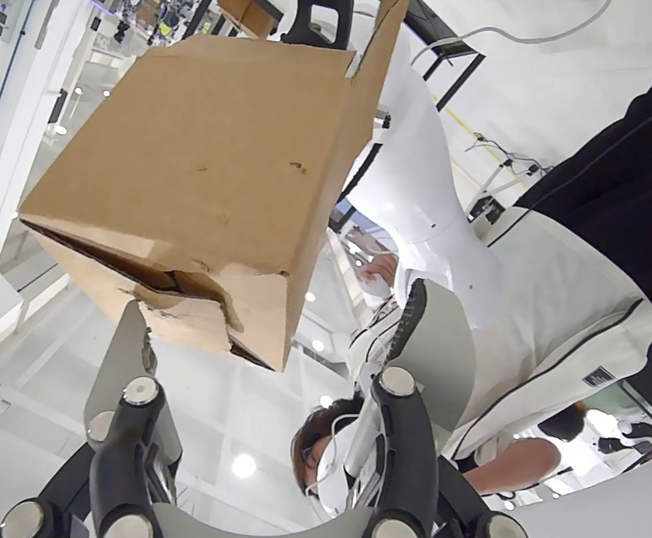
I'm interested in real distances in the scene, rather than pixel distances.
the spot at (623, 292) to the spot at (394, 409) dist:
69.8 cm
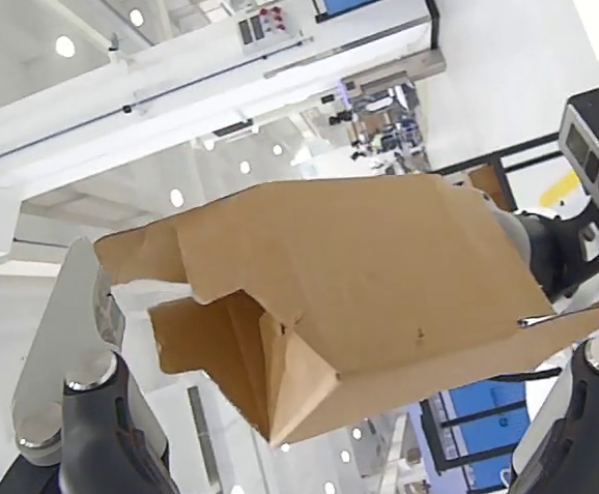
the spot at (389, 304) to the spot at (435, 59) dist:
480.0 cm
